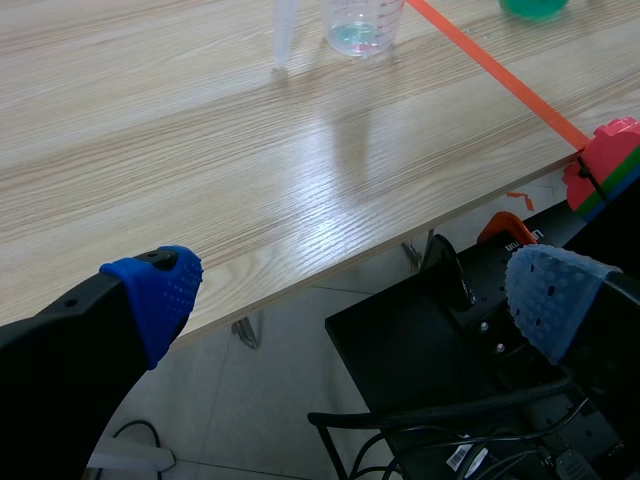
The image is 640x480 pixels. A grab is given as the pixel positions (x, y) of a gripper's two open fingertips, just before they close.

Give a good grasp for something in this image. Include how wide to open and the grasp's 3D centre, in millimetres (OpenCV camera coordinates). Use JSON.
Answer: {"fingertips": [[441, 273], [463, 260]], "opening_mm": 34, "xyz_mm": [166, 25, 507]}

